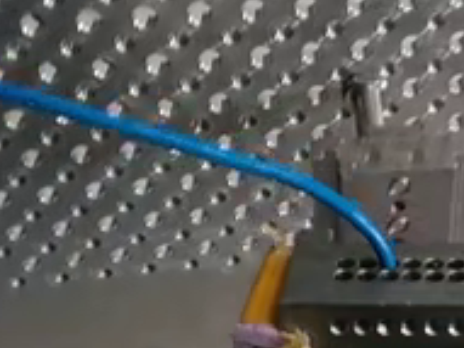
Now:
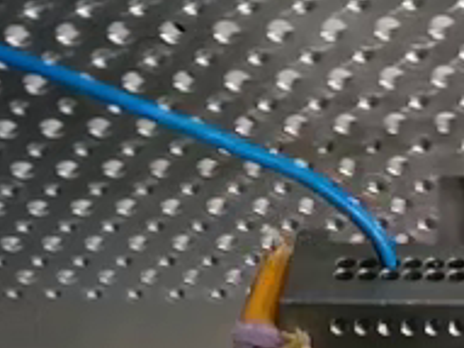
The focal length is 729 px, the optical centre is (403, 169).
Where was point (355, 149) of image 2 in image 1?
[231, 126]
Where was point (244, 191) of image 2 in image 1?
[123, 174]
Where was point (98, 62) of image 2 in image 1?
out of view
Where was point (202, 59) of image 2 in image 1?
[65, 49]
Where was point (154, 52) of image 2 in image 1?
[14, 45]
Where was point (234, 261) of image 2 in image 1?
[120, 242]
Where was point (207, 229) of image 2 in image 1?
[89, 214]
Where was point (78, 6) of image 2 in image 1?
out of view
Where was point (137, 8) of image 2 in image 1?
out of view
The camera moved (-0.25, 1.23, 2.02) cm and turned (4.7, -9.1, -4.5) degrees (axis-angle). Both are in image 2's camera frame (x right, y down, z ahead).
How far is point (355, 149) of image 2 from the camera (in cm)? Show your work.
In image 1: (231, 126)
Lens distortion: small
Without the rotation = (231, 126) rotated by (-4.7, 9.1, 4.5) degrees = (351, 178)
Parallax in y = 178 - 149 = 29 px
Pixels from centre = 178 - 169 = 9 px
Depth = (focal length * move down - pixels from centre * move ahead) / parallax = (729 * 1.23 - 9 * 2.02) / 29 = (896.67 - 18.18) / 29 = 878.49 / 29 = 30.3 cm
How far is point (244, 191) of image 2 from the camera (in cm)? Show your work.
In image 1: (123, 174)
Lens distortion: small
Without the rotation = (123, 174) rotated by (-4.7, 9.1, 4.5) degrees = (247, 216)
Parallax in y = 216 - 191 = 25 px
Pixels from centre = 216 - 169 = 47 px
Depth = (focal length * move down - pixels from centre * move ahead) / parallax = (729 * 1.23 - 47 * 2.02) / 25 = (896.67 - 94.94) / 25 = 801.73 / 25 = 32.1 cm
